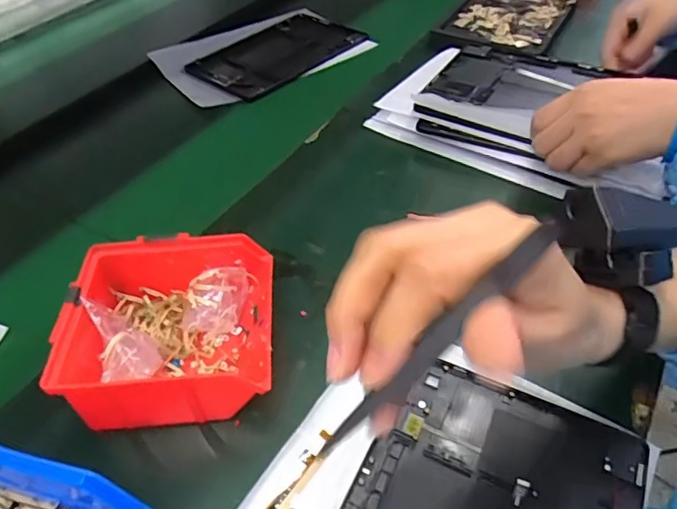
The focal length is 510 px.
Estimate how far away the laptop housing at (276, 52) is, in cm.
75.0
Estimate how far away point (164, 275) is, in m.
0.328
